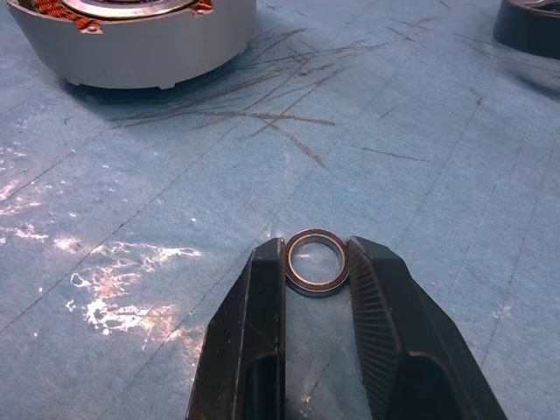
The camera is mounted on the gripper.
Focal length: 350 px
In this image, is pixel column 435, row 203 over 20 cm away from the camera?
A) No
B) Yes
A
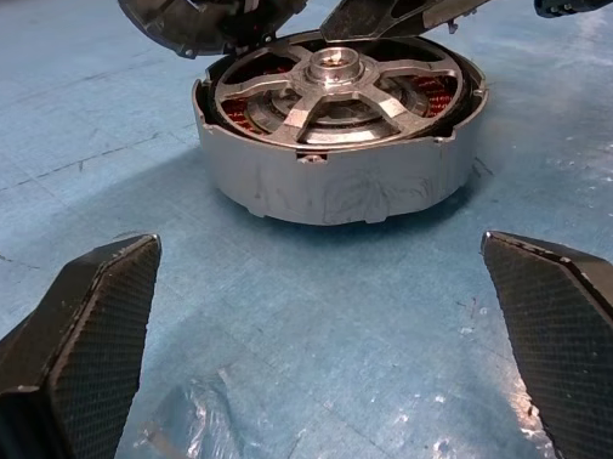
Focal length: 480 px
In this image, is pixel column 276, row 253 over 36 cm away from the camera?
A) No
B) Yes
A
